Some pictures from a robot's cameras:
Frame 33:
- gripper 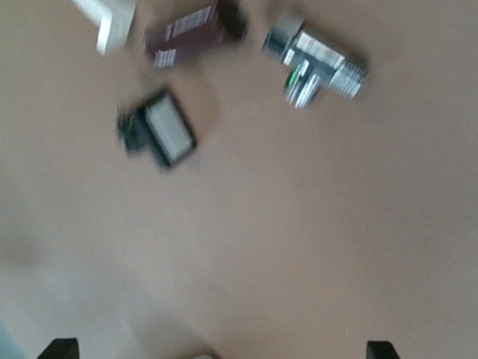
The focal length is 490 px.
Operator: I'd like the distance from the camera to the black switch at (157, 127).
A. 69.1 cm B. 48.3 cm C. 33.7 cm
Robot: C.
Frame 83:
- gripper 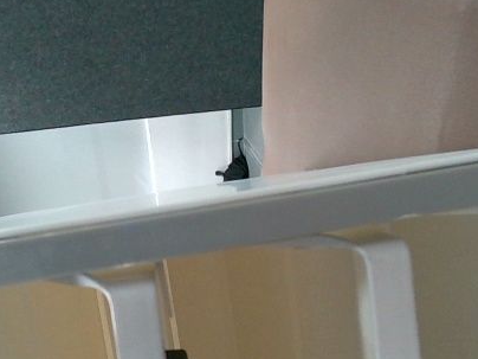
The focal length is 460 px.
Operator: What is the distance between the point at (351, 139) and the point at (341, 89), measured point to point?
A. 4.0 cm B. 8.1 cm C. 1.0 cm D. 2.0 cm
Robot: A.
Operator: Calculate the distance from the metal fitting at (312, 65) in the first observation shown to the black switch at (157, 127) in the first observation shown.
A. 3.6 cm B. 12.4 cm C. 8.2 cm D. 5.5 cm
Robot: B.
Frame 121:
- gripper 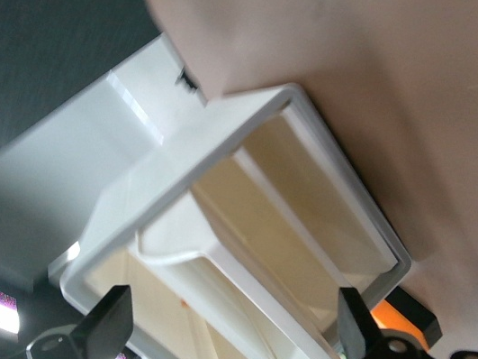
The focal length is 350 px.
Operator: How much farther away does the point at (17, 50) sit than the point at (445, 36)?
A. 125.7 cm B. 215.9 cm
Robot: B.
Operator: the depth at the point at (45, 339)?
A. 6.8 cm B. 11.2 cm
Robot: B.
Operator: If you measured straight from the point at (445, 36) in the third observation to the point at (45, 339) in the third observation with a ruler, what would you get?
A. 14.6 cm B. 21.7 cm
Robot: B.
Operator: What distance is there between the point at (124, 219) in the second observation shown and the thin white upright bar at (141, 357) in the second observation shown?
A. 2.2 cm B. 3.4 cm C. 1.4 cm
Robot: B.
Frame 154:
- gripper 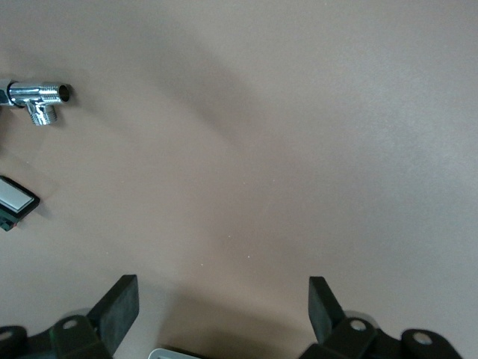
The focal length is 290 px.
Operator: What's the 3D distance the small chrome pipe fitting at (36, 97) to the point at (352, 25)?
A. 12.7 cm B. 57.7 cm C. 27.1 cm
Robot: C.
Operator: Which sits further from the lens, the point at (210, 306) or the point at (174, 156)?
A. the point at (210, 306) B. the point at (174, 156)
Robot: A.
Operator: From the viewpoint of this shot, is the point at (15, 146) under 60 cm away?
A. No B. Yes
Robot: B.
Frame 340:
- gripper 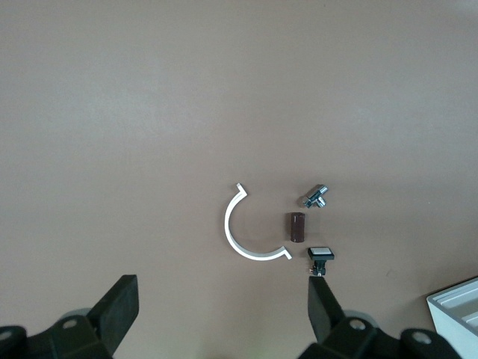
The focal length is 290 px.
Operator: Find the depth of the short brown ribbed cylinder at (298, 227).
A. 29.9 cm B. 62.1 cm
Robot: B.
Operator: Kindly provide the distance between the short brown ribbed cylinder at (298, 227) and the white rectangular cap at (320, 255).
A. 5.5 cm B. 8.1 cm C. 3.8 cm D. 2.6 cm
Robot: B.
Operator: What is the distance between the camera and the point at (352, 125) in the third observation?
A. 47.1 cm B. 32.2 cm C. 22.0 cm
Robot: B.
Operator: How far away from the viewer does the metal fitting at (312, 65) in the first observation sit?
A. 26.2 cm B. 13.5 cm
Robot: A.
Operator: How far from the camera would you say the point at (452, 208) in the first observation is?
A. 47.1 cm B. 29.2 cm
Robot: B.
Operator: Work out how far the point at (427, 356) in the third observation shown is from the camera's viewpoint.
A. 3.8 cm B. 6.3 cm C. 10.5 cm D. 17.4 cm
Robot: C.
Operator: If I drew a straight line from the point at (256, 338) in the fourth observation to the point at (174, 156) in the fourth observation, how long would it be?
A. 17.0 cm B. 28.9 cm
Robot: B.
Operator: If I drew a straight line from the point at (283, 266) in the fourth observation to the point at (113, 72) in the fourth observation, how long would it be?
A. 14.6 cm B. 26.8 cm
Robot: B.
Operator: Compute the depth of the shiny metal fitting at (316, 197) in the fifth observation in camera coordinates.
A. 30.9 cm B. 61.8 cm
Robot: B.
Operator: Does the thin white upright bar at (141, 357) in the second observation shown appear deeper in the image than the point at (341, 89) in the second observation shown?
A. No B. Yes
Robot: A.
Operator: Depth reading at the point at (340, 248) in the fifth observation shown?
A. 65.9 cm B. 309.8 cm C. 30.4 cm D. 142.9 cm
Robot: A.
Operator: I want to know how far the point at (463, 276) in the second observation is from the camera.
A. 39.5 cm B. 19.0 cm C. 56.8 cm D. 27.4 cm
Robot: B.
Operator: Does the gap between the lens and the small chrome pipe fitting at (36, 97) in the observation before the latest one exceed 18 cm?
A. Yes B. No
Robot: A.
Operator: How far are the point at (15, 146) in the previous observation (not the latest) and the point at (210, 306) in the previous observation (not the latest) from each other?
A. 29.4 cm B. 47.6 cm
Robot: A.
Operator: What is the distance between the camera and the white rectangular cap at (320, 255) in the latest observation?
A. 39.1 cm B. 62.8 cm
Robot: B.
